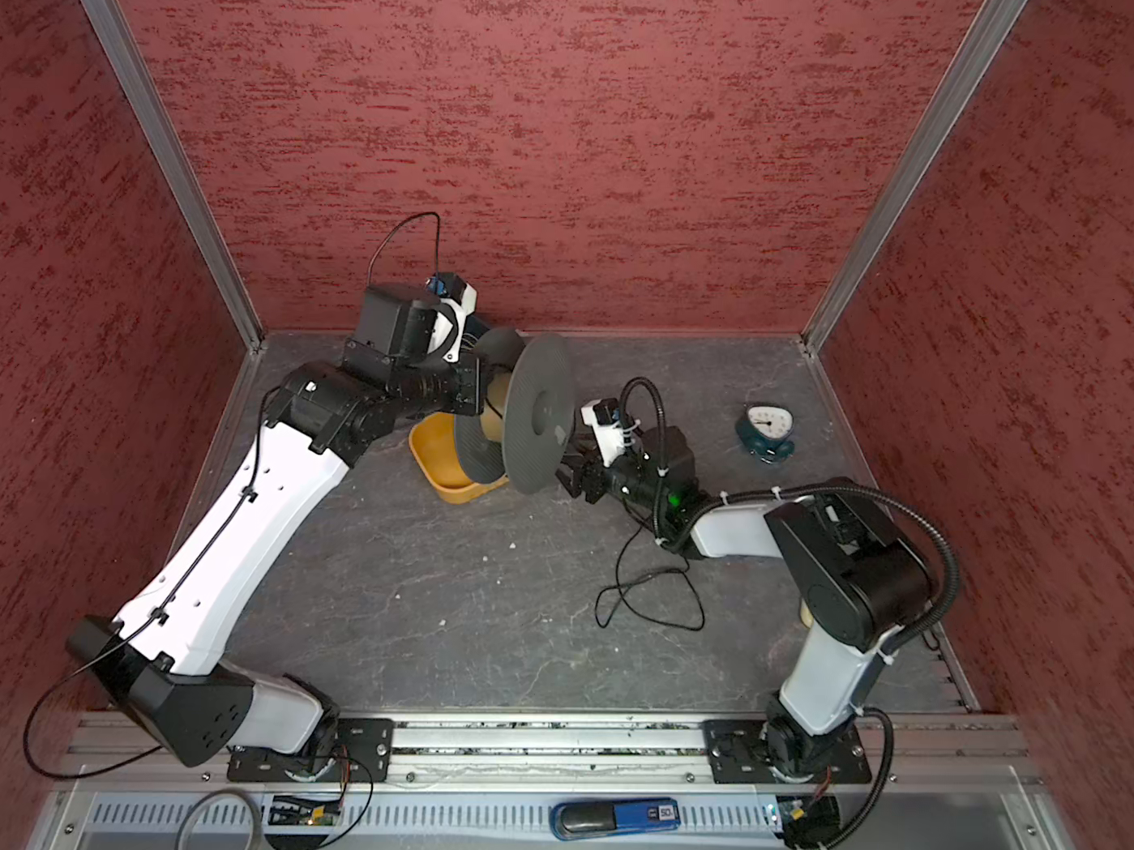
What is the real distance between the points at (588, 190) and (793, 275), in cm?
46.7
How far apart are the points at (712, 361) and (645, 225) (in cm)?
32.7
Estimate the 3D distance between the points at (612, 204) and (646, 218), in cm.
6.9
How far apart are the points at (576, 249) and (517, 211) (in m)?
0.138
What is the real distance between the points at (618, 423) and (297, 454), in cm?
48.0
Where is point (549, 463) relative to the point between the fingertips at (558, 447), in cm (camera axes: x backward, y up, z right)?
3.0, -2.1, -1.5
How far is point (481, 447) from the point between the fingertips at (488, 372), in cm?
9.3
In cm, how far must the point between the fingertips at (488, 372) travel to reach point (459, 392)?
10.1
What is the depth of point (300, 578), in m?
0.911
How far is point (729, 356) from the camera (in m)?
1.217
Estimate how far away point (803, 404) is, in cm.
113.2
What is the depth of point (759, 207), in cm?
102.9
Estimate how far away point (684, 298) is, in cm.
119.9
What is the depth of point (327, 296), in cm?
121.9
